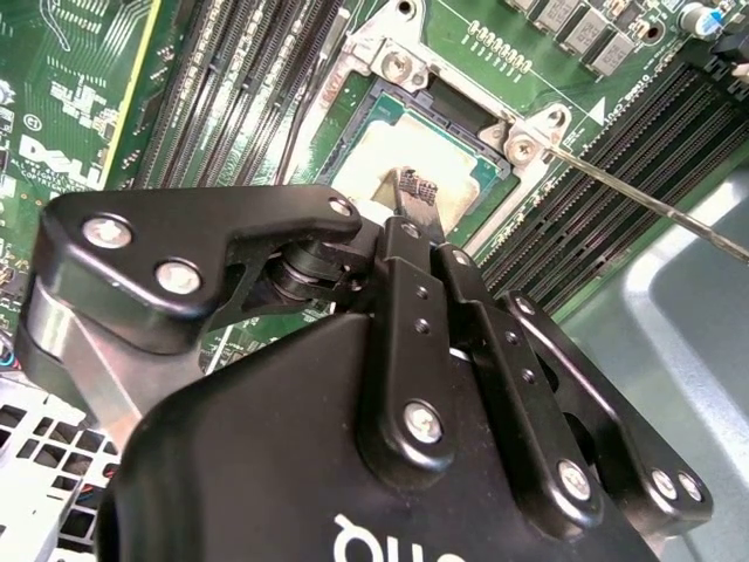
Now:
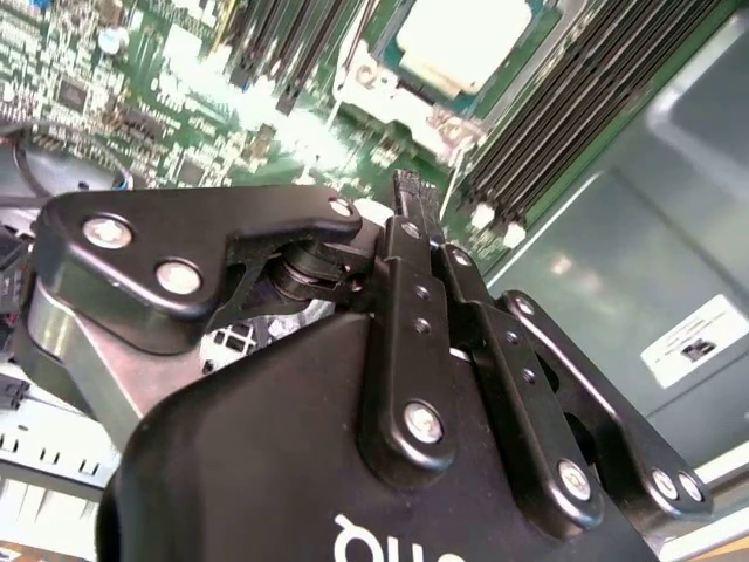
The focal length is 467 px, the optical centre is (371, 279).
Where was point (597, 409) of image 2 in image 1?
on the gripper
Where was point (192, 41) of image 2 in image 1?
hidden
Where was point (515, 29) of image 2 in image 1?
[461, 203]
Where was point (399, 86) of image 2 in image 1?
hidden
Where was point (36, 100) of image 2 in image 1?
out of view
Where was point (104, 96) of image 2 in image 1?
out of view
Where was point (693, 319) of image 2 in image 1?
out of view
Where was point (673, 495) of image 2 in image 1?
on the gripper
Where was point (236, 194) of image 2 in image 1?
on the gripper
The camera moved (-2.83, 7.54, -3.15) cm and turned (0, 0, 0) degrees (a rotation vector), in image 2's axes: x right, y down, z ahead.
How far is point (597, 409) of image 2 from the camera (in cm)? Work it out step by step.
Same point in image 1: it moves with the camera, so can't triangulate
Depth by eye ≈ 10.5 cm
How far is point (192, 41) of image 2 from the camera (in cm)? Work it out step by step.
Same point in image 1: hidden, so can't triangulate
Depth by eye ≈ 19.5 cm
